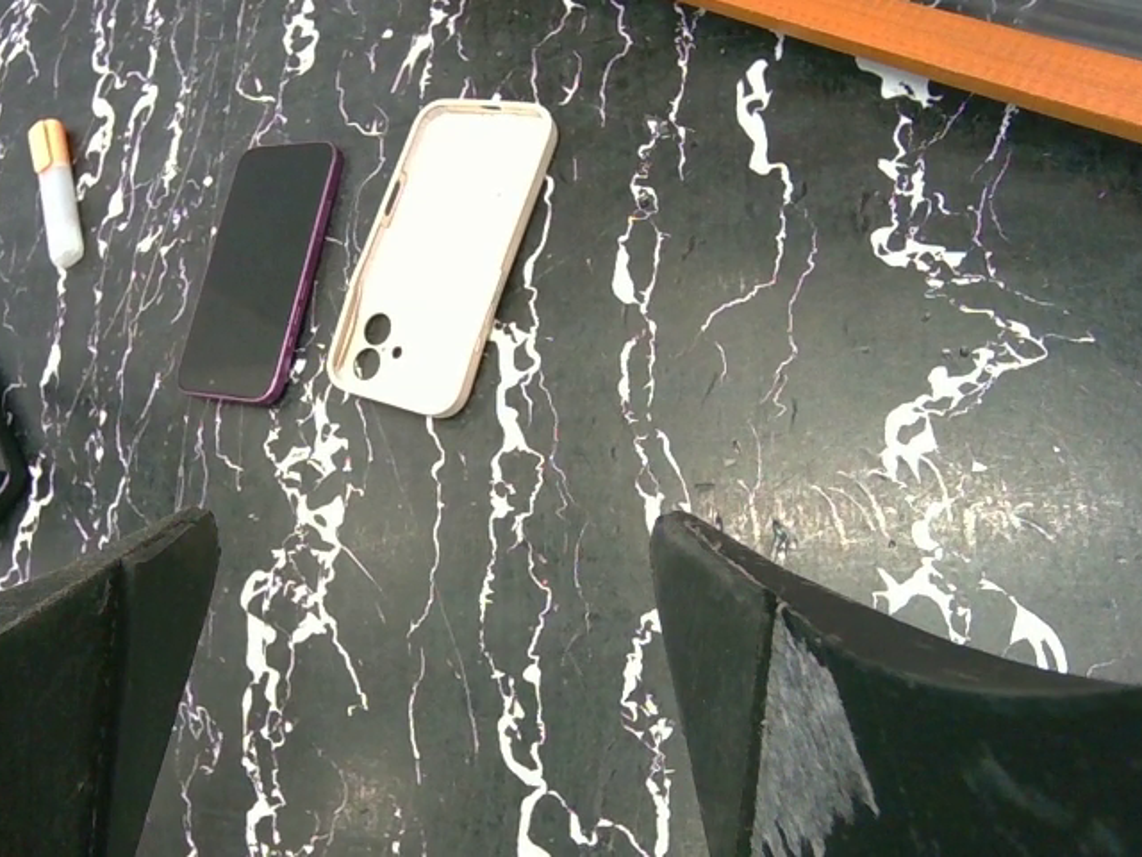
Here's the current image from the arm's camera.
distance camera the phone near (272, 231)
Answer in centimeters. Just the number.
41.5

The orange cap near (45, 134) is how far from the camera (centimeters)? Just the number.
52.0

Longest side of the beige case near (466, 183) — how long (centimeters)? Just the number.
15.2

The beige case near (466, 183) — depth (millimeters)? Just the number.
367

